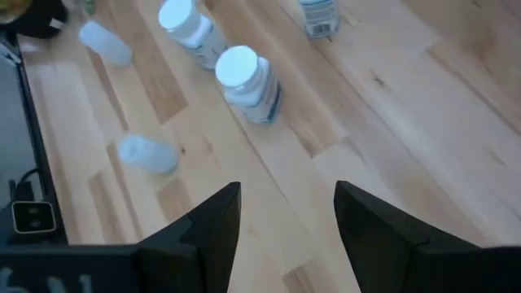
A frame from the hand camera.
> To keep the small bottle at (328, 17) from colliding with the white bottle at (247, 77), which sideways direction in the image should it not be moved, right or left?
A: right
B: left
B
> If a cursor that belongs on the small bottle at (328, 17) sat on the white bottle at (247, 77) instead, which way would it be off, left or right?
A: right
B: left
B
